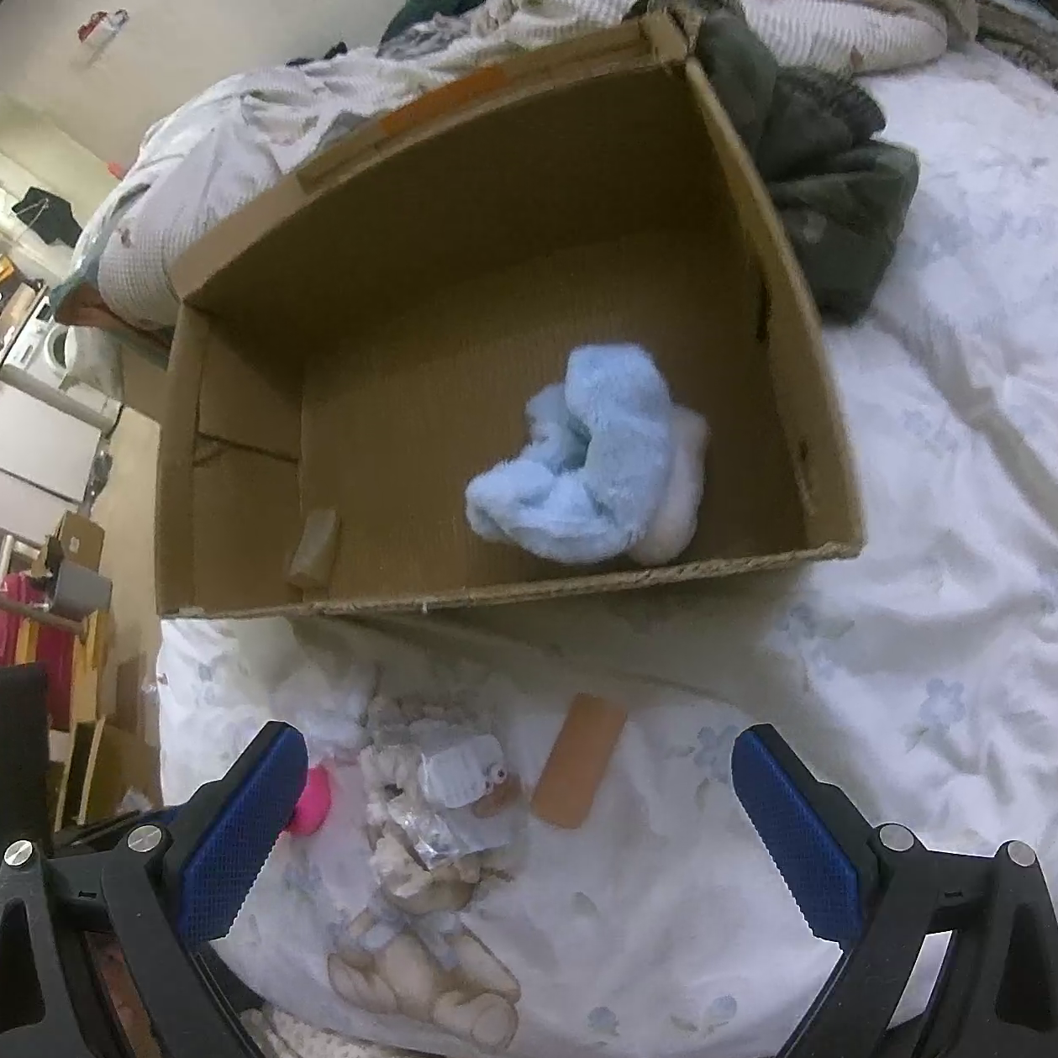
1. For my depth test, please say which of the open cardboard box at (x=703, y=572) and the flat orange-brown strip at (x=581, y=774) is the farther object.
flat orange-brown strip
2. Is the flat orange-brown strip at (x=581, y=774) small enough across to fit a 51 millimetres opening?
Yes.
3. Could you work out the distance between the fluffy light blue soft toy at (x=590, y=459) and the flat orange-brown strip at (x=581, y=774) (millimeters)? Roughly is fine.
123
